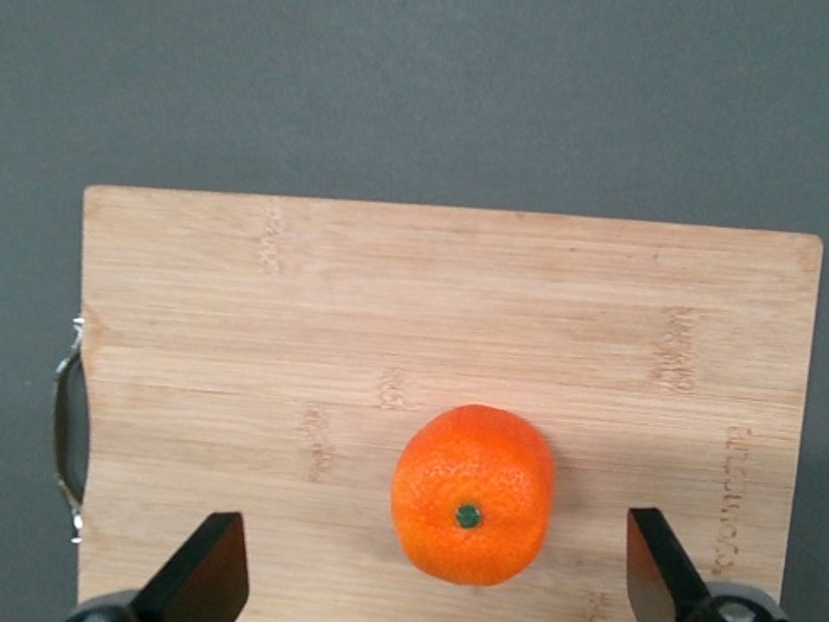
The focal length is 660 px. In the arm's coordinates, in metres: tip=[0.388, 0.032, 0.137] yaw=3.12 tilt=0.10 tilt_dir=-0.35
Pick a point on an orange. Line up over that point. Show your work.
Orange: pixel (472, 479)
Where the gripper would land: (473, 460)
Gap right in the picture: about -0.001 m
Gap up in the picture: about -0.006 m
Picture right, in the arm's axes = (cos(yaw), sin(yaw)) = (cos(3.12), sin(3.12)) = (-1.000, 0.022)
Picture up, in the arm's axes = (-sin(yaw), cos(yaw)) = (-0.022, -1.000)
Move = gap right * picture right + gap up * picture up = -0.001 * (-1.000, 0.022) + (-0.006) * (-0.022, -1.000) = (0.001, 0.006) m
New position = tip + move = (0.388, 0.032) + (0.001, 0.006) = (0.389, 0.038) m
Length of the move = sqrt(0.001^2 + 0.006^2) = 0.006 m
Lined up before moving (within 0.02 m)? 0.006 < 0.02, so yes
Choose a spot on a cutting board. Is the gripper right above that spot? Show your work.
Cutting board: pixel (275, 339)
Where the gripper would land: (473, 460)
Gap right in the picture: about -0.097 m
Gap up in the picture: about 0.041 m
Picture right, in the arm's axes = (cos(yaw), sin(yaw)) = (cos(3.12), sin(3.12)) = (-1.000, 0.022)
Picture up, in the arm's axes = (-sin(yaw), cos(yaw)) = (-0.022, -1.000)
Move = gap right * picture right + gap up * picture up = -0.097 * (-1.000, 0.022) + 0.041 * (-0.022, -1.000) = (0.096, -0.043) m
New position = tip + move = (0.388, 0.032) + (0.096, -0.043) = (0.484, -0.011) m
Length of the move = sqrt(0.096^2 + (-0.043)^2) = 0.105 m
Lined up (within 0.02 m)? 0.105 >= 0.02, so no
